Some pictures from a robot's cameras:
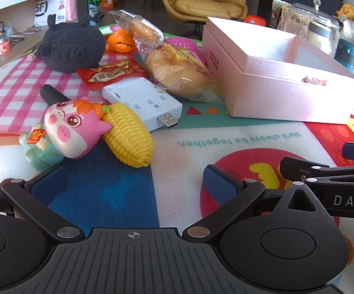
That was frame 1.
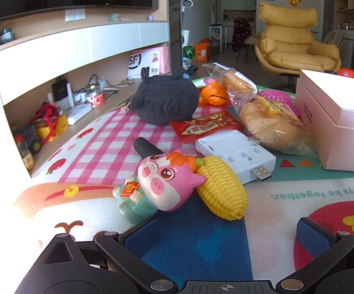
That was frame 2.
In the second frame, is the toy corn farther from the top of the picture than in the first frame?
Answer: yes
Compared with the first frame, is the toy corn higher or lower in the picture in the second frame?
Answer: lower
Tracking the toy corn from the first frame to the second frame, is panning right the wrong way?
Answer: no
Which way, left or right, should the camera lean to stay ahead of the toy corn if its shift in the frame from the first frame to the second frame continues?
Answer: right
